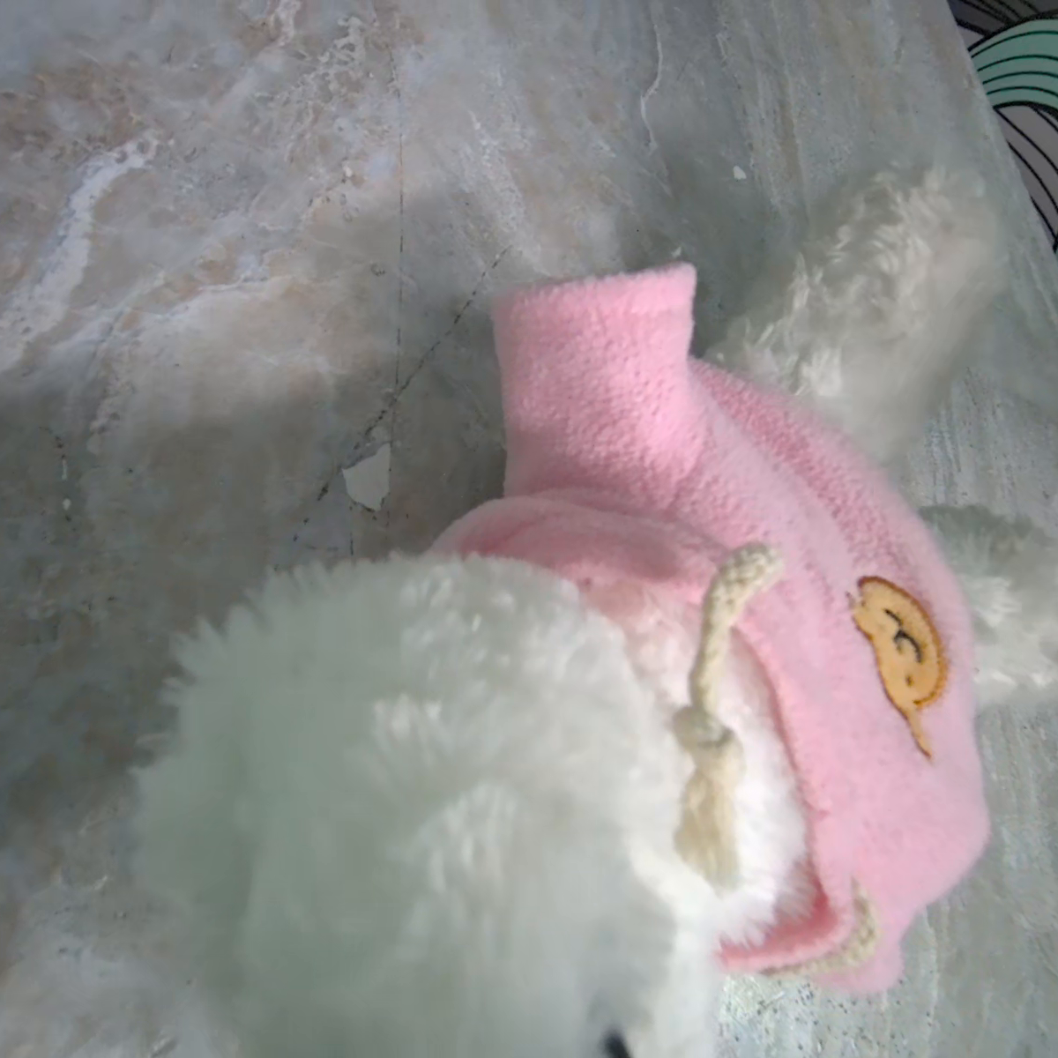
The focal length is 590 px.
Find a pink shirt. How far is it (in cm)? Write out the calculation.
Location: (665, 465)
Opposite edges: (512, 295), (933, 900)
Size in pixels = √((933 - 512)² + (900 - 295)²) = 737 px
True size ≈ 16.1 cm
Depth = focal length · true size / size in pixels = 590 · 16.1 / 737 = 12.9 cm
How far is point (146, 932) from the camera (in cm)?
14.3
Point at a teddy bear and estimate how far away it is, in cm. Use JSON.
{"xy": [570, 765], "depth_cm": 6.4}
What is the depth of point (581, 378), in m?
0.130
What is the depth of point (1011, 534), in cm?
18.9
